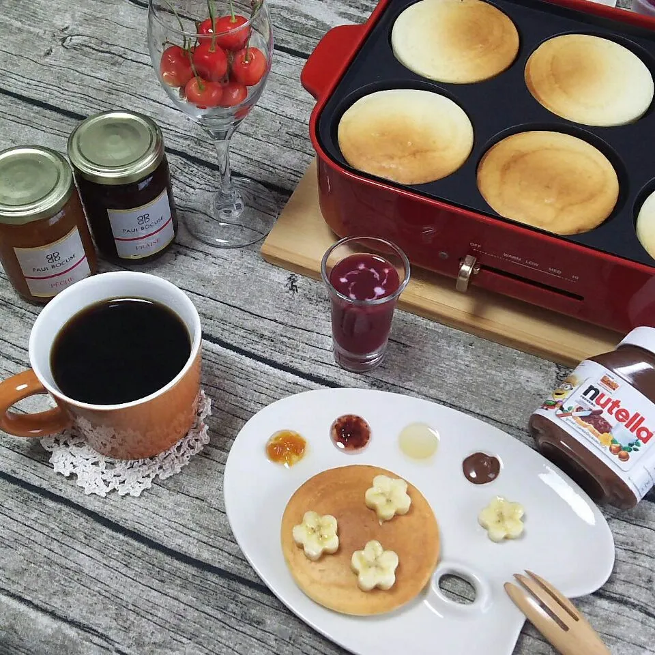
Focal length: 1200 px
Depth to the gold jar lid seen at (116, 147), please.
About 70.4 centimetres.
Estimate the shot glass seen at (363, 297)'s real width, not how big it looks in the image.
4.0 centimetres, roughly.
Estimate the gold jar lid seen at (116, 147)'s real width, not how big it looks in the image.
Something like 5.6 centimetres.
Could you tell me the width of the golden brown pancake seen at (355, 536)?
That'd be about 8.7 centimetres.
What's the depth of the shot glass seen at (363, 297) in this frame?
71.0 centimetres.
